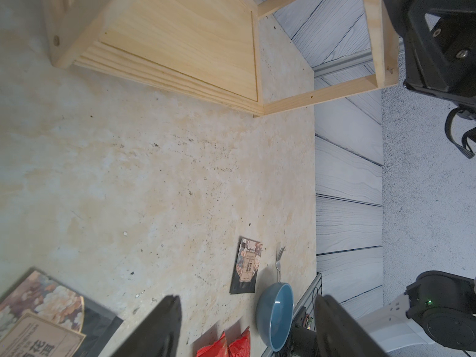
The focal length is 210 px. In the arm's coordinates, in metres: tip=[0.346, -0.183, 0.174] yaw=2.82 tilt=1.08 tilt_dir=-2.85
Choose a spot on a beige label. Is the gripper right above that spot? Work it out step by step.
Beige label: pixel (36, 338)
Where the gripper would land: (93, 251)
Gap right in the picture ≈ -0.035 m
Gap up in the picture ≈ -0.053 m
Picture right, in the arm's axes = (cos(yaw), sin(yaw)) = (cos(2.82), sin(2.82)) = (-0.949, 0.316)
Picture up, in the arm's axes = (-sin(yaw), cos(yaw)) = (-0.316, -0.949)
Move = gap right × picture right + gap up × picture up = -0.035 × (-0.949, 0.316) + (-0.053) × (-0.316, -0.949) = (0.050, 0.039) m
Target = tip + move = (0.346, -0.183) + (0.050, 0.039) = (0.396, -0.144) m
Distance to move = √(0.050² + 0.039²) = 0.063 m
Lined up (within 0.02 m)? 0.063 ≥ 0.02, so no
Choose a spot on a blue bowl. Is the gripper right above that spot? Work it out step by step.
Blue bowl: pixel (279, 327)
Where the gripper would land: (93, 251)
Gap right in the picture ≈ 0.339 m
Gap up in the picture ≈ -0.214 m
Picture right, in the arm's axes = (cos(yaw), sin(yaw)) = (cos(2.82), sin(2.82)) = (-0.949, 0.316)
Picture up, in the arm's axes = (-sin(yaw), cos(yaw)) = (-0.316, -0.949)
Move = gap right × picture right + gap up × picture up = 0.339 × (-0.949, 0.316) + (-0.214) × (-0.316, -0.949) = (-0.254, 0.310) m
Target = tip + move = (0.346, -0.183) + (-0.254, 0.310) = (0.092, 0.127) m
Distance to move = √((-0.254)² + 0.310²) = 0.401 m
Lined up (within 0.02 m)? 0.401 ≥ 0.02, so no
